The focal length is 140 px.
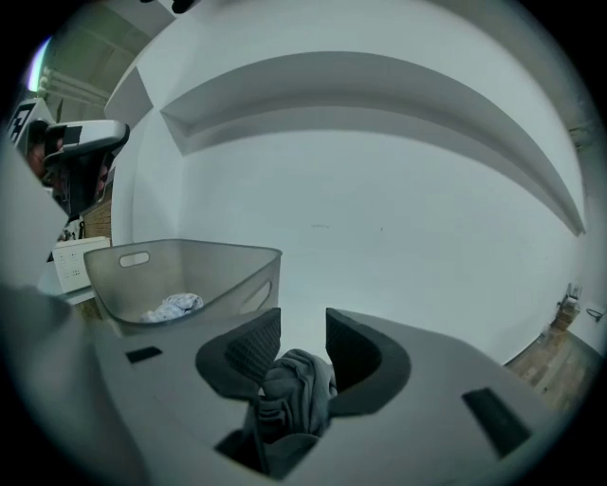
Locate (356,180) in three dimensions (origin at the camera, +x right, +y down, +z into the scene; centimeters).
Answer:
(14.4, -16.6, 35.9)

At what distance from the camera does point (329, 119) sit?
1.130ft

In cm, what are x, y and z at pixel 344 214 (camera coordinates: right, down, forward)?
(11.2, -7.3, 37.5)

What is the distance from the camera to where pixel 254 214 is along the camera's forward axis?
41.7cm

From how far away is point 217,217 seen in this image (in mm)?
441

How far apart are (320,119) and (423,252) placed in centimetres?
49.7

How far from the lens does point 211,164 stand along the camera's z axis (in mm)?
423

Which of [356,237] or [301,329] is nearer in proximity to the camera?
[356,237]

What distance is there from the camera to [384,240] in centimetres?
36.5

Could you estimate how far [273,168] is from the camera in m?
0.391

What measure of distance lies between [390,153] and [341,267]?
0.356m

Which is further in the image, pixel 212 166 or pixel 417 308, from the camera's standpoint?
pixel 212 166

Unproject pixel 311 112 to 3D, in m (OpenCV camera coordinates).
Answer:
(0.025, -0.395, 0.349)

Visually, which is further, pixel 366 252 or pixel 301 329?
pixel 301 329

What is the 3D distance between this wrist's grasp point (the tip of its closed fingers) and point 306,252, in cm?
29.9

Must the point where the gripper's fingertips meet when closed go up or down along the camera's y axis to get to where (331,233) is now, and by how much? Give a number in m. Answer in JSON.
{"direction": "up", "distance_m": 0.077}

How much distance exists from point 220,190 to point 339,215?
1.285ft

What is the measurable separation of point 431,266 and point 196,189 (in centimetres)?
83.3

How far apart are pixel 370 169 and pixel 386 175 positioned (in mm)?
48

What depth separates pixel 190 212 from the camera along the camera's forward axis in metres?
0.460

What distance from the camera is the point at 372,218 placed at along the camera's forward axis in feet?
1.195

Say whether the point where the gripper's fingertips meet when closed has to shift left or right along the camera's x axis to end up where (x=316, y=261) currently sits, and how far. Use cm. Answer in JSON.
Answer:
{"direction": "right", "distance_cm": 4.4}

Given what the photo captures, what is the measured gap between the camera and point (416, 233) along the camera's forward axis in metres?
0.346

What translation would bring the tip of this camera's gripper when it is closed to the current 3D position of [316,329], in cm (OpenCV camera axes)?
(5.0, 23.5, 32.0)

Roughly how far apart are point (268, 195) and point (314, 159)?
0.540 ft
